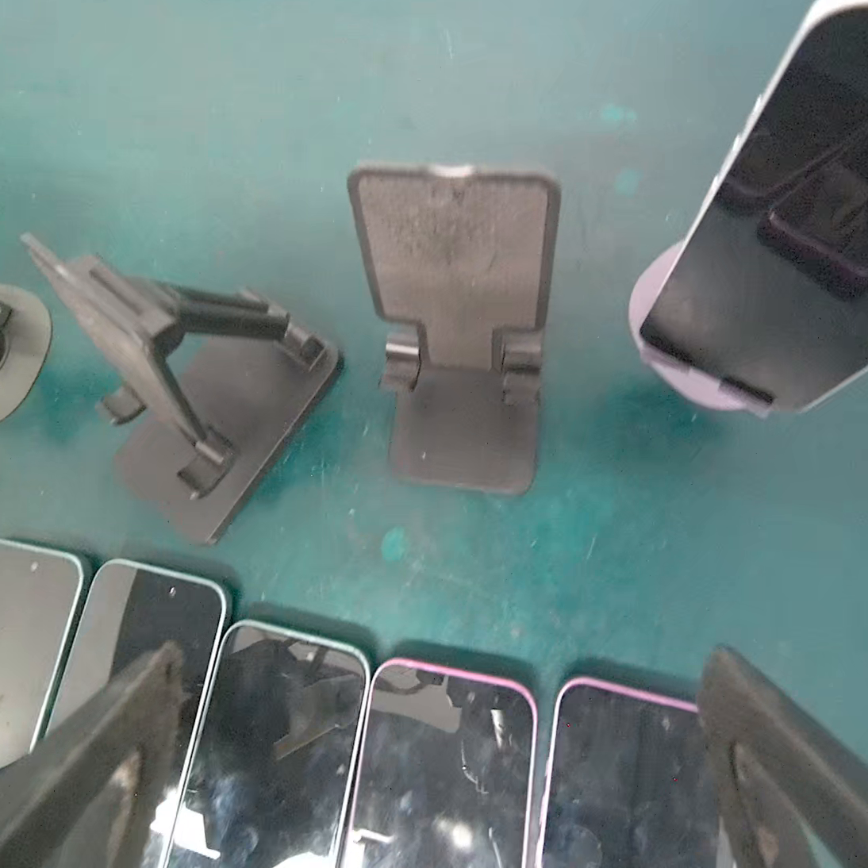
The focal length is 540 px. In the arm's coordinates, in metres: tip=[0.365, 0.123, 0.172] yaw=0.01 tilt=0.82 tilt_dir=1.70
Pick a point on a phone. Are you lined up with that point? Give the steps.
Phone: pixel (445, 763)
Where the gripper would land if lowered vertically: (479, 620)
Error right in the picture ≈ -0.016 m
Error up in the picture ≈ -0.051 m
Picture right, in the arm's axes = (cos(yaw), sin(yaw)) = (cos(0.01), sin(0.01)) = (1.000, 0.010)
Picture up, in the arm's axes = (-sin(yaw), cos(yaw)) = (-0.010, 1.000)
Move = error right × picture right + error up × picture up = -0.016 × (1.000, 0.010) + (-0.051) × (-0.010, 1.000) = (-0.015, -0.051) m
New position = tip + move = (0.365, 0.123) + (-0.015, -0.051) = (0.350, 0.072) m
Distance to move = √((-0.015)² + (-0.051)²) = 0.053 m
Lined up (within 0.02 m)? 0.053 ≥ 0.02, so no
